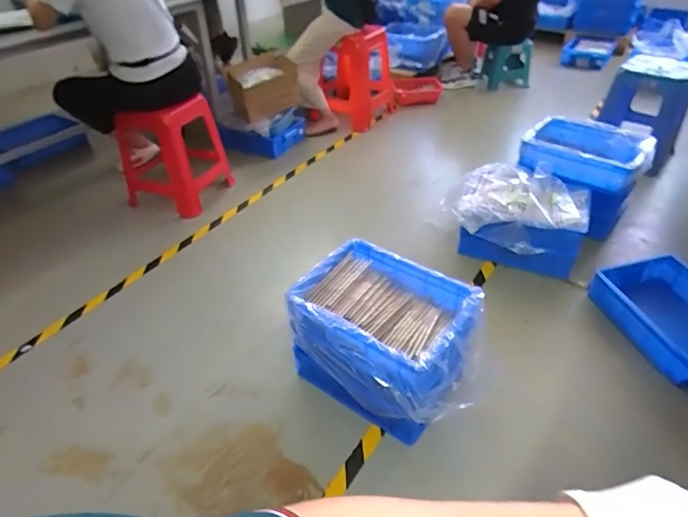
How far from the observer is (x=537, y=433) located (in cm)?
112.7

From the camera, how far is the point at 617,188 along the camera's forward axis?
160.4cm

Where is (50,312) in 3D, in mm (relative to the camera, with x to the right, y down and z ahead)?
(-906, 165, 1470)

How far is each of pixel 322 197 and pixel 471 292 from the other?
1006 millimetres

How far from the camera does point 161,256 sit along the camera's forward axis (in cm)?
170.5

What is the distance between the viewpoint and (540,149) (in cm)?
165.1

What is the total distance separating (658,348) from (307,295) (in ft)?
3.136

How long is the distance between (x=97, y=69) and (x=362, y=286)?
1795 mm

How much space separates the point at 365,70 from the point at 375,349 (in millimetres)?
1788

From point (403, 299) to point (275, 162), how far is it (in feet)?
4.180

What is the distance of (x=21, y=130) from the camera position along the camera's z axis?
6.434 ft

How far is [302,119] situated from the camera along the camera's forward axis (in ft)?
7.713

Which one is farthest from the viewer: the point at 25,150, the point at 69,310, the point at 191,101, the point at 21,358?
the point at 25,150

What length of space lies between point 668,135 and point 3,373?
8.129 ft

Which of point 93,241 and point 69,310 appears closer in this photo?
point 69,310

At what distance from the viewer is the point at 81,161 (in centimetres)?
204.9

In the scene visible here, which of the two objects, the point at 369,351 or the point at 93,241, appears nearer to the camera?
the point at 369,351

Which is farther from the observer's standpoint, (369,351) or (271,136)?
(271,136)

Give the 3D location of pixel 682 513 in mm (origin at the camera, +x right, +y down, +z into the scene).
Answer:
(233, 176, 329)

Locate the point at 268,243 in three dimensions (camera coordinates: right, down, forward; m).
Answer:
(-0.286, -0.057, 1.804)

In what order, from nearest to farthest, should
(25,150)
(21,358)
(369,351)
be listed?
(369,351), (21,358), (25,150)

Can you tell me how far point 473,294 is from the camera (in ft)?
3.786

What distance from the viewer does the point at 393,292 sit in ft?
4.092
